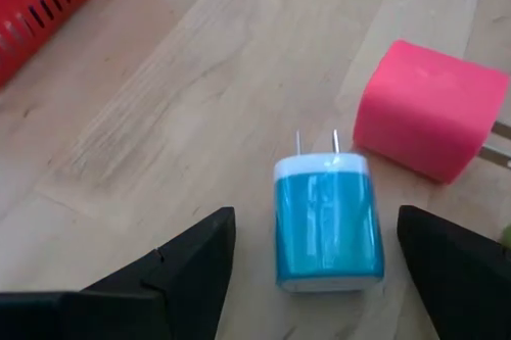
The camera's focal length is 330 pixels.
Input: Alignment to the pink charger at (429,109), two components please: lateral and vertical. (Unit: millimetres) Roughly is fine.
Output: 34 mm right / 35 mm up
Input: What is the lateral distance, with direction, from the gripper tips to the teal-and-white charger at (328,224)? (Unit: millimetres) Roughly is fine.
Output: 1 mm right
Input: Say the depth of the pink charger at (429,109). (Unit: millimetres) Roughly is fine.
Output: 100 mm
